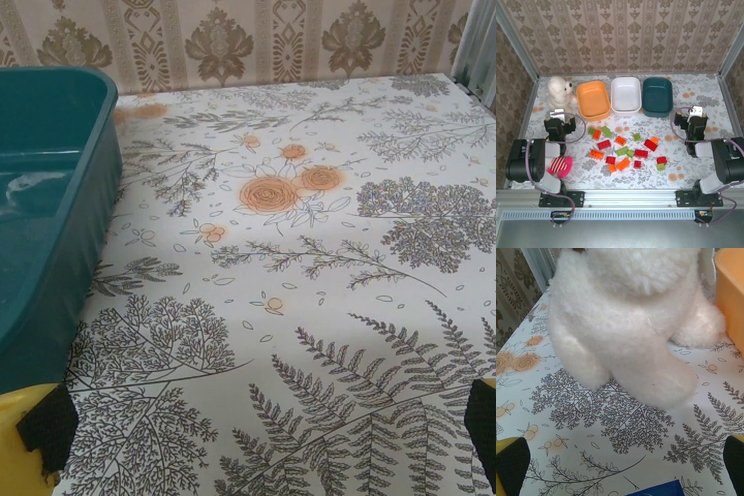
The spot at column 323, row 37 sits 41.4cm from the camera.
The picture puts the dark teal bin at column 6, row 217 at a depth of 26.6cm.
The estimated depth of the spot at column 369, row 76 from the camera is 44.8cm.
